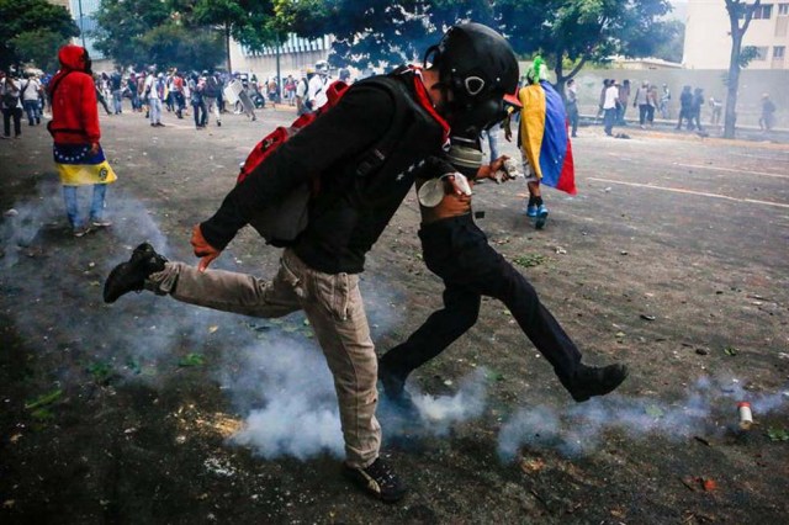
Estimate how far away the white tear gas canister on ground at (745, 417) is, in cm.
338.3
